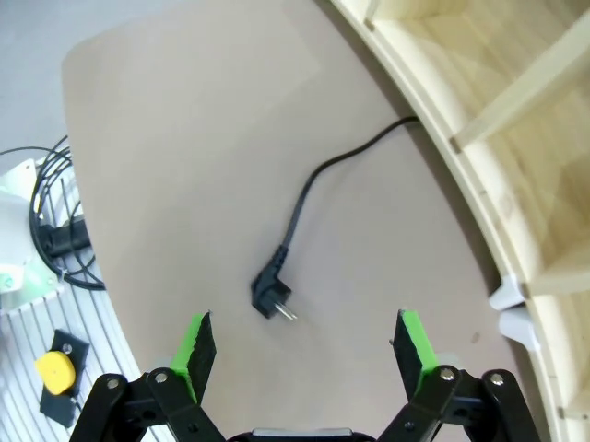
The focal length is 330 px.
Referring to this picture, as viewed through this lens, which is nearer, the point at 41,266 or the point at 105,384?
the point at 105,384

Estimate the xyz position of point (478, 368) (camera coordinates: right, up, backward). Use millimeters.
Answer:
(227, -173, -344)

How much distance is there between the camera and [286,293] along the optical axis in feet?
1.010

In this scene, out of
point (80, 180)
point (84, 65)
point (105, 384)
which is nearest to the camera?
point (105, 384)

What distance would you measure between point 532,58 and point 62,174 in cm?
74.5

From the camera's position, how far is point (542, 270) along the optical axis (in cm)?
31.2

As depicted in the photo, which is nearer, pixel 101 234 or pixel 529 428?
pixel 529 428

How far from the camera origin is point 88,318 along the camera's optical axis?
418 millimetres

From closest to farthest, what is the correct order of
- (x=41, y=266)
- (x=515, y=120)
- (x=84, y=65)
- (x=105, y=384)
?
(x=105, y=384) → (x=515, y=120) → (x=84, y=65) → (x=41, y=266)

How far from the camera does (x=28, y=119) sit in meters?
0.476

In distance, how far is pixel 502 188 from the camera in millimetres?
327

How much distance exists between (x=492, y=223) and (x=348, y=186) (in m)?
0.172

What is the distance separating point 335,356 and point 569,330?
0.304 metres

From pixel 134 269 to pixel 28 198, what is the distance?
32.7 centimetres

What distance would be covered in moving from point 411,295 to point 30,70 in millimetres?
843

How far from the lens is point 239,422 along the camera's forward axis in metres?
0.295

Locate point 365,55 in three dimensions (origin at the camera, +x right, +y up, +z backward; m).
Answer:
(0.101, 0.250, -0.429)

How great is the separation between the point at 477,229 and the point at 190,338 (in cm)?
38.6

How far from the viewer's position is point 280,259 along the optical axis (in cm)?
31.8

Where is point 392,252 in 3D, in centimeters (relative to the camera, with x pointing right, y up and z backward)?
(10.8, -2.6, -36.2)

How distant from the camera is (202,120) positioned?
368mm

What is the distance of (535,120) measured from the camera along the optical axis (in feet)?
1.196

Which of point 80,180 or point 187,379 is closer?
point 187,379
